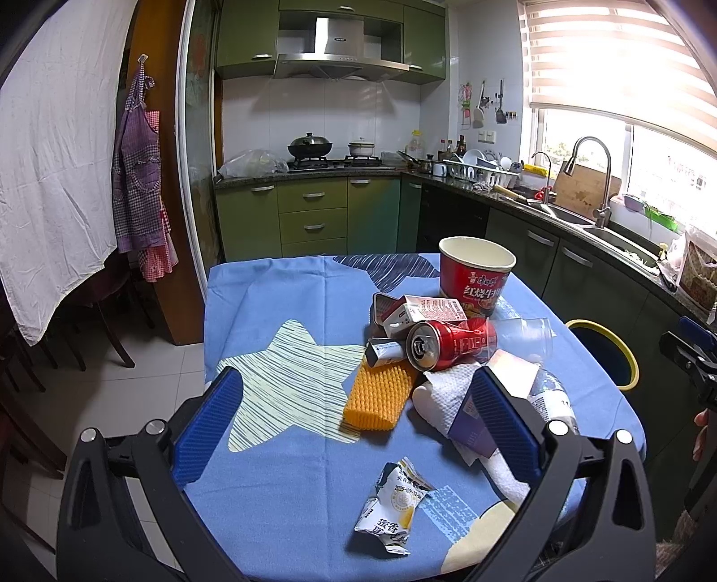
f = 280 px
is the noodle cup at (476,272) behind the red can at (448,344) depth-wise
yes
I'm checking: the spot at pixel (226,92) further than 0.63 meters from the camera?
yes
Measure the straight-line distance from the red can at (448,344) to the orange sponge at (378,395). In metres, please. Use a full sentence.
The distance separating the red can at (448,344) and the orange sponge at (378,395) is roughly 0.090 meters.
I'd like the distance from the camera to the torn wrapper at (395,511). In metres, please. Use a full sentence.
Seen from the camera, the torn wrapper at (395,511) lies at a depth of 0.164 meters.
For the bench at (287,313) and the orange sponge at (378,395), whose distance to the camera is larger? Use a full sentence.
Of the pair the bench at (287,313) and the orange sponge at (378,395), the one farther out is the bench.
